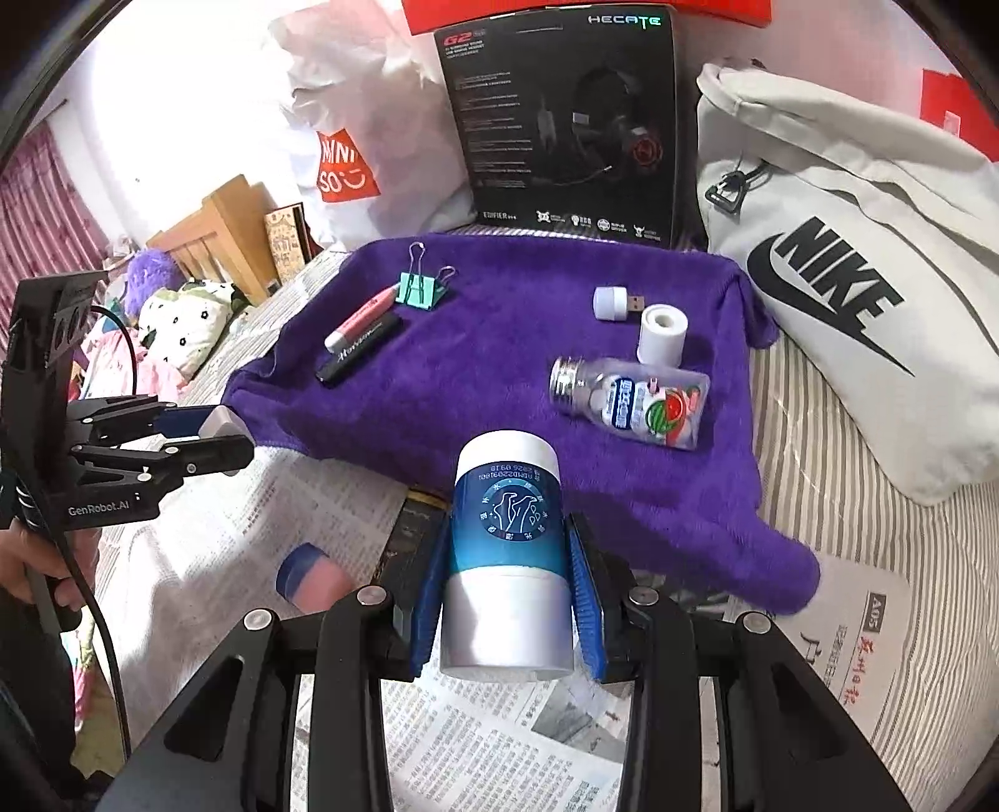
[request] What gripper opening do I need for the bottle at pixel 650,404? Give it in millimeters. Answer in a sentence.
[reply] Measured across, the bottle at pixel 650,404 comes to 38 millimeters.
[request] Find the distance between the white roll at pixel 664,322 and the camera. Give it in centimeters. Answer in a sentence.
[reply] The camera sees the white roll at pixel 664,322 at a depth of 21.3 centimeters.
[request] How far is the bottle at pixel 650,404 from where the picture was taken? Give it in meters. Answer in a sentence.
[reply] Seen from the camera, the bottle at pixel 650,404 lies at a depth of 0.177 meters.
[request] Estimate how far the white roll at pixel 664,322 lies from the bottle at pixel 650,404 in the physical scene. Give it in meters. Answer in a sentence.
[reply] The distance of the bottle at pixel 650,404 from the white roll at pixel 664,322 is about 0.068 meters.
